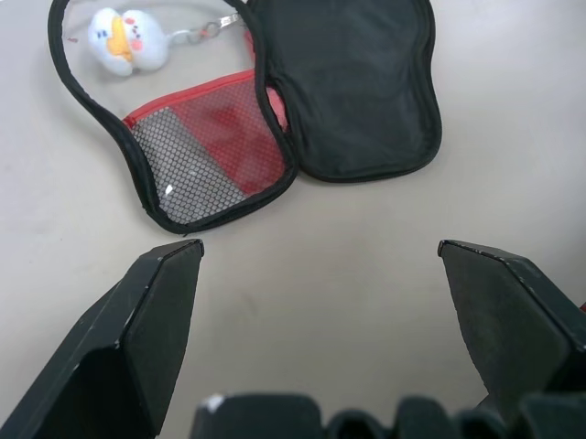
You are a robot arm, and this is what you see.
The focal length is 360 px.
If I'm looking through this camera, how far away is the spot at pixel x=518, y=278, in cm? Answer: 7.1 centimetres
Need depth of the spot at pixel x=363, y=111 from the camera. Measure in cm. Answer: 19.0 centimetres
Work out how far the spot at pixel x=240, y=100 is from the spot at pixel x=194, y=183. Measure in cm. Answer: 4.5 centimetres
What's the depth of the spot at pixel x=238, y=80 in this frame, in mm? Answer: 168 millimetres
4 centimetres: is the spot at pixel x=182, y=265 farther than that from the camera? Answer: yep
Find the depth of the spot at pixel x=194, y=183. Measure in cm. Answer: 16.1 centimetres
